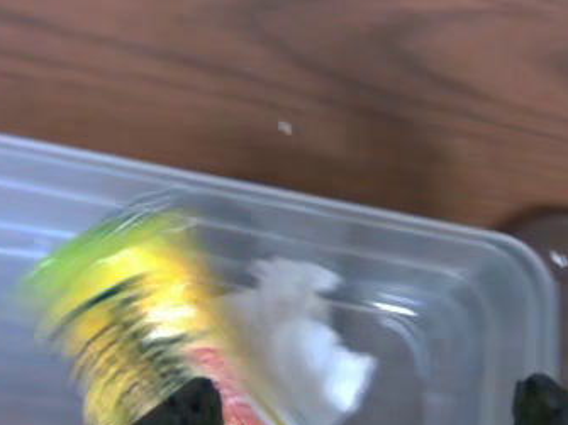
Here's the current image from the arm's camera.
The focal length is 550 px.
Q1. Is the separation between the point at column 265, row 16 and the camera under 500 mm?
A1. yes

Q2. Could you estimate how far the point at column 523, row 202 is from the camera (mm)? Digits only.
A2. 276

Q3. 100 mm: is the point at column 146, row 166 farther than that from the camera?
A3. yes

Q4. how much behind the point at column 155, row 376 is the point at column 22, row 163
Answer in mm. Digits only.
A4. 81

